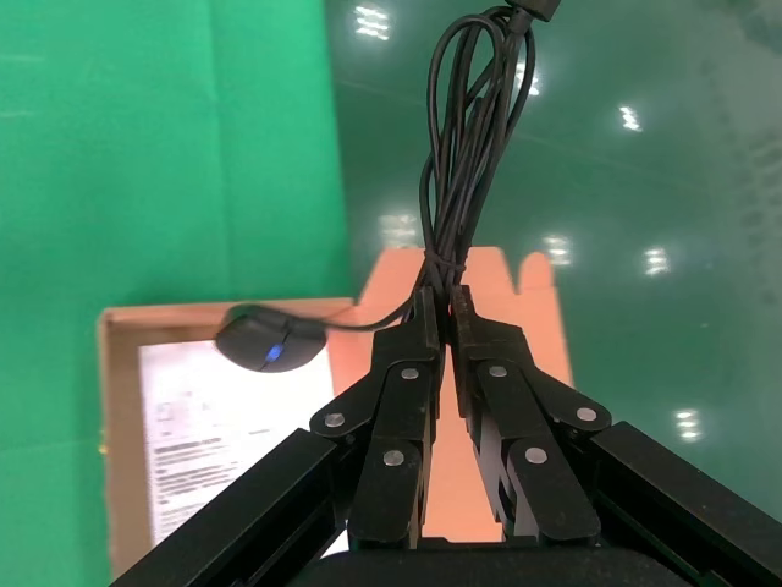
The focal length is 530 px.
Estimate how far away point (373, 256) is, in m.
0.50
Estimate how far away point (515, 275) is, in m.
0.53
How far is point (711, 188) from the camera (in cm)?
88.1
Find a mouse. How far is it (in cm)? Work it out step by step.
Location: (268, 341)
Edges: (261, 370), (279, 312)
Size in pixels = √((279 - 261)² + (370 - 312)²) = 61 px
Actual size ≈ 4.4 cm
Distance from the camera = focal length · actual size / size in pixels = 530 · 4.4 / 61 = 38.2 cm
